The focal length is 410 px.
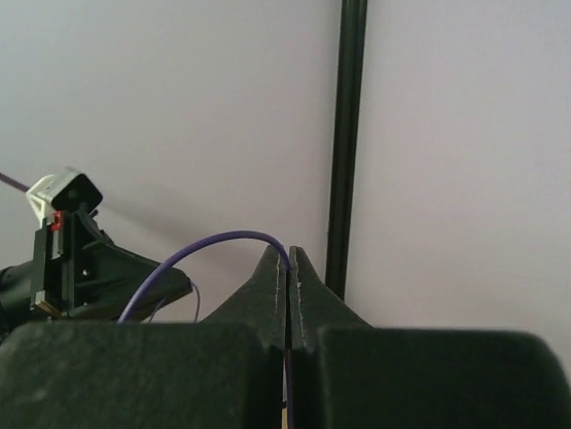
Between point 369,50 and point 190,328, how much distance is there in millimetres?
611

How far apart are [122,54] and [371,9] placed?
0.345 m

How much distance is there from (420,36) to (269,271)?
0.482 meters

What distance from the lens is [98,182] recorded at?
52.4 centimetres

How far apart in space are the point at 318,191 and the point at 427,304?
25.0cm

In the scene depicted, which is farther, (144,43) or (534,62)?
(144,43)

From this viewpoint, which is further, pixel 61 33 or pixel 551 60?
pixel 61 33

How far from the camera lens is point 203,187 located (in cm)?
58.6

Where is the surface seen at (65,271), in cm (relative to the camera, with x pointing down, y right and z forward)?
(4.3, -16.7, 30.8)

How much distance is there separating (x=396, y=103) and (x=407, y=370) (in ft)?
1.836

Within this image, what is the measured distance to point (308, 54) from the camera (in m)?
0.584

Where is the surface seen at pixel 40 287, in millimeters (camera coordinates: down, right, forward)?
(52, -174, 290)

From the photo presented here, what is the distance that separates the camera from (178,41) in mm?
508

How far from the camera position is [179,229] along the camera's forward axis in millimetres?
592

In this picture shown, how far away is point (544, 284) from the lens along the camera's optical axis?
39.8 cm

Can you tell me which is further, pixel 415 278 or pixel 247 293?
pixel 415 278

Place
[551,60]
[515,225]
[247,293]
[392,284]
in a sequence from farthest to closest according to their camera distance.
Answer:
1. [392,284]
2. [515,225]
3. [551,60]
4. [247,293]

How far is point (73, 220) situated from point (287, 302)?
31.2 centimetres

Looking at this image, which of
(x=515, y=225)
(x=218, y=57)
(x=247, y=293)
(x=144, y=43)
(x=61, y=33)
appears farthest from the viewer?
(x=218, y=57)

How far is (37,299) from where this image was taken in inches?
11.08

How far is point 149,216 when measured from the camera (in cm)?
56.7

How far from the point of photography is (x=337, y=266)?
721 mm

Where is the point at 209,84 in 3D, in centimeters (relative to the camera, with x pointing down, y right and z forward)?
(-17.6, -10.2, 54.0)
